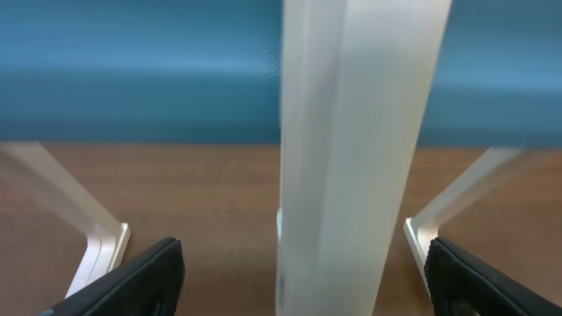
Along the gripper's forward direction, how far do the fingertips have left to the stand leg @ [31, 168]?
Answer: 67 millimetres
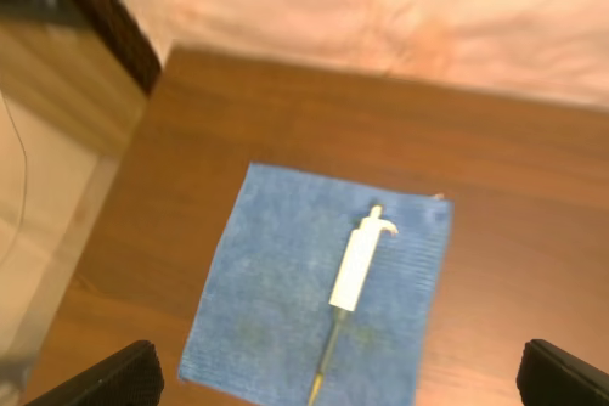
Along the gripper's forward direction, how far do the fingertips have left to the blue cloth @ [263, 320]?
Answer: 315 millimetres
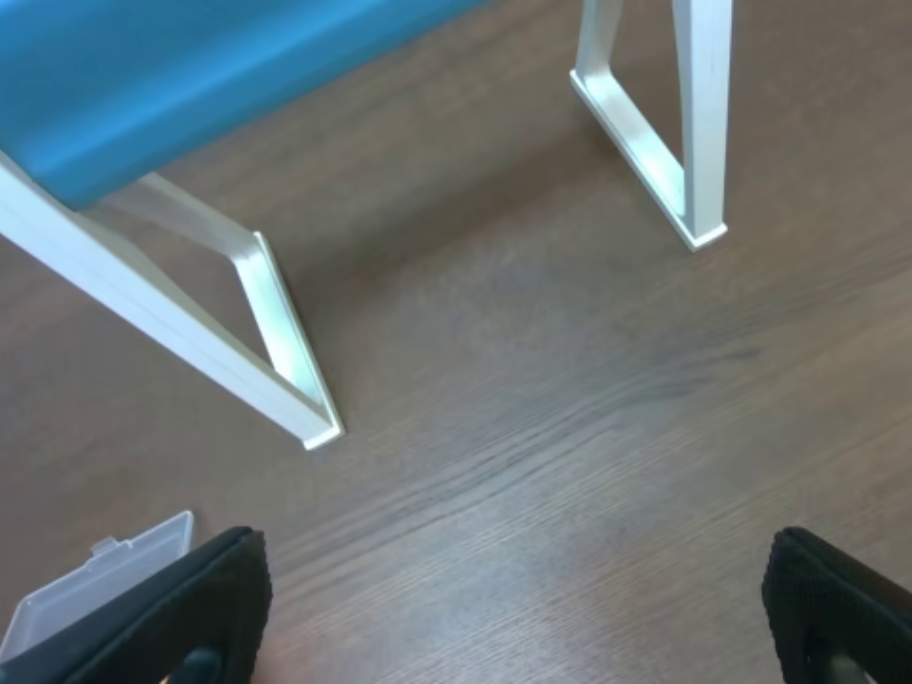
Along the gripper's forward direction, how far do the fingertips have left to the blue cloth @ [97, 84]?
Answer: 149 millimetres
